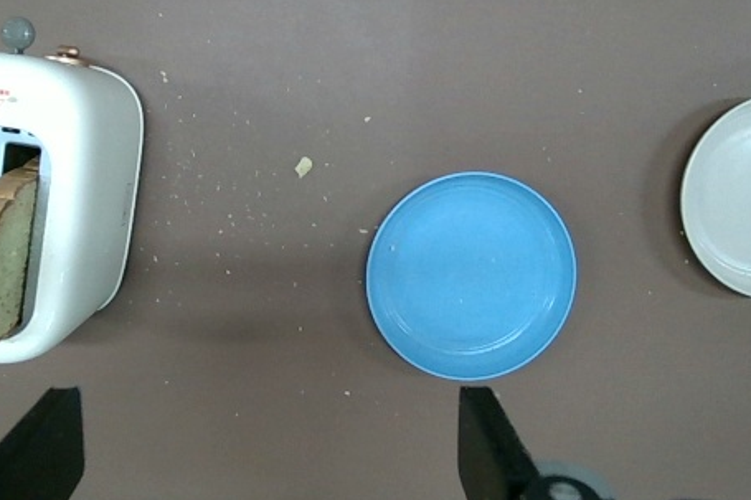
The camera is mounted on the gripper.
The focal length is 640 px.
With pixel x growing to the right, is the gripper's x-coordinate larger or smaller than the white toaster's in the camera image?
larger

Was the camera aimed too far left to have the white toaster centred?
no

